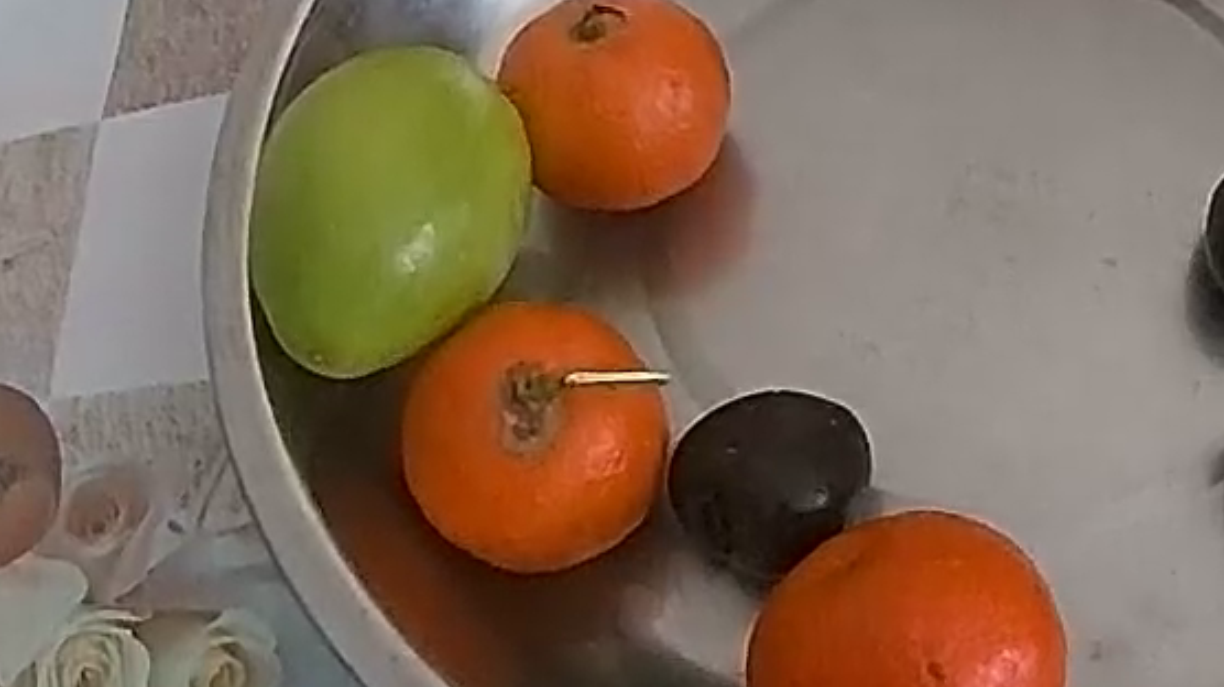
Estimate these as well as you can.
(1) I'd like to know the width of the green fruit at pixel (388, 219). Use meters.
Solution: 0.044
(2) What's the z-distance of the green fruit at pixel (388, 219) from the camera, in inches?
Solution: 6.7
